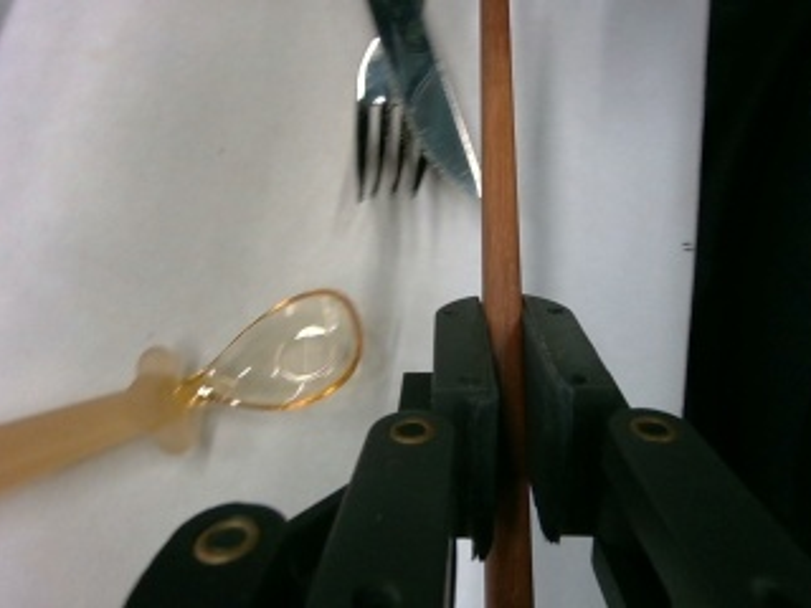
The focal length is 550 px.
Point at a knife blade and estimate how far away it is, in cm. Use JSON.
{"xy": [429, 97], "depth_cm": 15.5}
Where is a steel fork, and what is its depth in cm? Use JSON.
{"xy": [383, 140], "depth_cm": 16.0}
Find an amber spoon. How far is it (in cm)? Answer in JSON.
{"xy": [285, 353], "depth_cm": 14.6}
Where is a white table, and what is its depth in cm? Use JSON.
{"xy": [107, 191], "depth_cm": 15.7}
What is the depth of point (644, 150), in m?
0.161
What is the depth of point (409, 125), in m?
0.153
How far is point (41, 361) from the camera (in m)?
0.145
